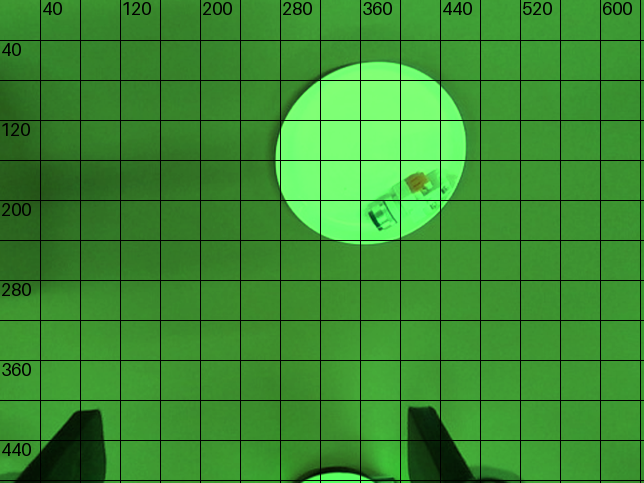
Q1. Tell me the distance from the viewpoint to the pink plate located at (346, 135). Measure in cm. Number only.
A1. 50.3

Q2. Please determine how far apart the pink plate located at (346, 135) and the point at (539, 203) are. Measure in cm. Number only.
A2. 22.3

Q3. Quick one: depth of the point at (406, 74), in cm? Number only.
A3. 47.4

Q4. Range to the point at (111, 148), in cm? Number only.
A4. 49.1

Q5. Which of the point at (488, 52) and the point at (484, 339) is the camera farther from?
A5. point at (484, 339)

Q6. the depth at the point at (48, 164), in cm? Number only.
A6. 49.2

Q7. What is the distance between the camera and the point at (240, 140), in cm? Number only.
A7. 50.0

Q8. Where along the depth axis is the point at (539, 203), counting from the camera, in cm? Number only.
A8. 56.0

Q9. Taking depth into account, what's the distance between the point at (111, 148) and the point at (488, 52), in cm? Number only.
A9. 37.0

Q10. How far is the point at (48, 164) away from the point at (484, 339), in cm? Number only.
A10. 52.9

